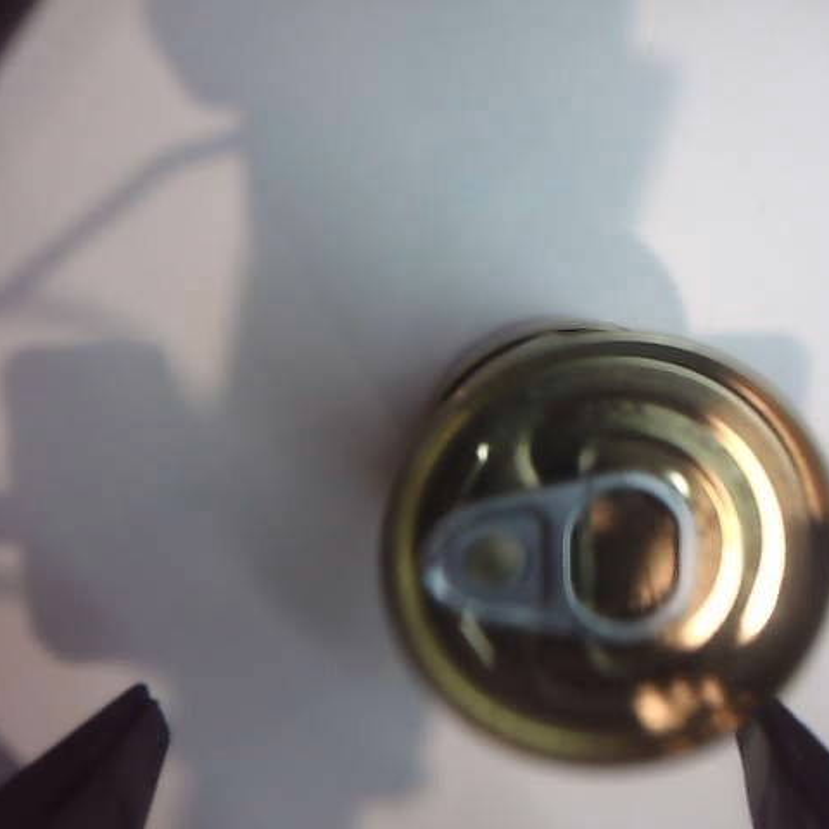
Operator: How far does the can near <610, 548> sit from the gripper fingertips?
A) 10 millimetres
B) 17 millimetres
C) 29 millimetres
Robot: C
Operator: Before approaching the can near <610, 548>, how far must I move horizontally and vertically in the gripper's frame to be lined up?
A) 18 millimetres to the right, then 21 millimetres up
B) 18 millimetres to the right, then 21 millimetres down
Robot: A
